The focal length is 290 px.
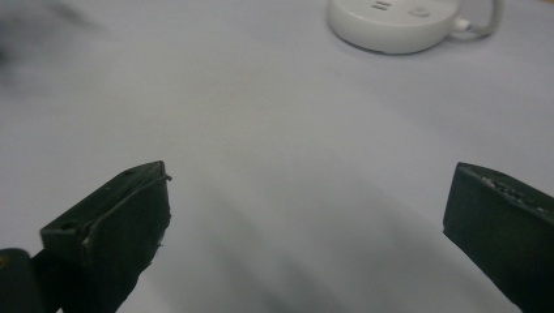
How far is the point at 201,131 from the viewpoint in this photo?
0.209m

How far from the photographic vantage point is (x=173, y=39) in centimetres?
28.3

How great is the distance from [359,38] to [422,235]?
0.175 m

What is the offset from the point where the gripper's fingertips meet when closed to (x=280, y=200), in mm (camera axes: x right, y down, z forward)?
(-7, 20, 61)

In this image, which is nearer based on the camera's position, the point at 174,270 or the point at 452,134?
the point at 174,270

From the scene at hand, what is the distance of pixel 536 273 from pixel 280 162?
14.0cm

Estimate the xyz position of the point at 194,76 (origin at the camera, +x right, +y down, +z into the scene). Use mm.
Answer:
(-72, -70, 248)

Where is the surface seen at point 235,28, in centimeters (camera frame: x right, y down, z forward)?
(-4.2, -13.3, 29.3)

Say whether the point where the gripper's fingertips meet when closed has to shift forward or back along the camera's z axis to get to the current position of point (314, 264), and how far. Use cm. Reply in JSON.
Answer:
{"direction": "forward", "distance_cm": 3.8}

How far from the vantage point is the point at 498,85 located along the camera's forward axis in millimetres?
229

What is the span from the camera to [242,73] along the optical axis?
0.248 meters

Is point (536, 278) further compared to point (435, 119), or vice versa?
point (435, 119)

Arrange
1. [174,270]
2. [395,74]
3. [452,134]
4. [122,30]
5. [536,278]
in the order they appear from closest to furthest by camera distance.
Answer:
1. [536,278]
2. [174,270]
3. [452,134]
4. [395,74]
5. [122,30]

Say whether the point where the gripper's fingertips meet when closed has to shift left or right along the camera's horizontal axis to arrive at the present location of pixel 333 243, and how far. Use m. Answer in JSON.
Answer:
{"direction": "right", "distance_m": 0.023}

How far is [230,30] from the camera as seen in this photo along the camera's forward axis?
0.290 m

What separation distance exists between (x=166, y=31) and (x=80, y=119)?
0.425 ft

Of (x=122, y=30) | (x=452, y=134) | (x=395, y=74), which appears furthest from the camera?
(x=122, y=30)

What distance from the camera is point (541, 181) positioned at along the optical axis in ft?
0.574

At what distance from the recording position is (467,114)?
21.1cm

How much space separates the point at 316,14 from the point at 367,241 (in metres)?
0.248

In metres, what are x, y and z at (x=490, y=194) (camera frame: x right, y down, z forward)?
(0.054, 0.010, 0.072)

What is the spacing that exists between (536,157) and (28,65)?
1.378 ft

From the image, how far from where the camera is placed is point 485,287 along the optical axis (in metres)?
0.140

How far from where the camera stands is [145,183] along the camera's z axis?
76mm

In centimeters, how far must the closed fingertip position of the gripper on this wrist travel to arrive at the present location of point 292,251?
6.2

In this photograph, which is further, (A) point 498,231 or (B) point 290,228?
(B) point 290,228

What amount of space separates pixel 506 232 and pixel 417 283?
0.089 metres
